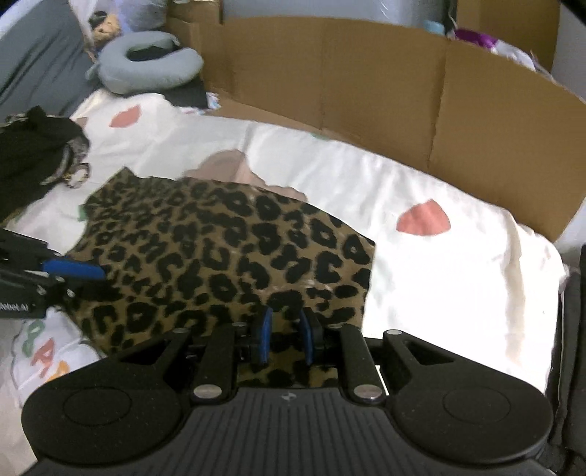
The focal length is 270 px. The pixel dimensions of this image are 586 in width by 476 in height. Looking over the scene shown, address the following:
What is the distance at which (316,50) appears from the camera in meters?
0.363

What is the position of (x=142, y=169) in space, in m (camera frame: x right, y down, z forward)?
(-0.226, -0.118, 0.365)

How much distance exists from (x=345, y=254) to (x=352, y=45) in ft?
1.062

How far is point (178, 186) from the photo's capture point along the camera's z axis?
11.04 inches

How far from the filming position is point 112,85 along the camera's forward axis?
1.515 ft

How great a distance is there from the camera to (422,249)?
0.258 metres

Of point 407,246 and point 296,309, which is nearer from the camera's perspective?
point 296,309

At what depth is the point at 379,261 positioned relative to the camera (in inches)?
9.89

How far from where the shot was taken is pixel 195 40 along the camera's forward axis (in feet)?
1.742

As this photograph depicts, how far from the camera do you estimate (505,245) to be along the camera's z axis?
0.242m

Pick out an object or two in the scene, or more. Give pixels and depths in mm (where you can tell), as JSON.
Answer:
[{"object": "grey neck pillow", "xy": [147, 70], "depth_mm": 465}, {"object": "low cardboard wall", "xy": [385, 84], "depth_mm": 326}, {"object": "leopard-print garment", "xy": [220, 249], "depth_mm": 218}, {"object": "black garment", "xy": [33, 154]}]

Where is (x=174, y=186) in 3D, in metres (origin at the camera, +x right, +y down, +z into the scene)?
(-0.128, -0.067, 0.281)

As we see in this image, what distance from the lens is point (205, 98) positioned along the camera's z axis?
22.37 inches

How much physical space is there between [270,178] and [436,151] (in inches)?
9.41

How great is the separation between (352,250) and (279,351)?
10.8 cm

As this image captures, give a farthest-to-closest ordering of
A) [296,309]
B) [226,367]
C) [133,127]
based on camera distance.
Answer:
[133,127] > [296,309] > [226,367]

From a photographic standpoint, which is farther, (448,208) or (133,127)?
(133,127)

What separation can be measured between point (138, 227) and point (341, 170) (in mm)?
260
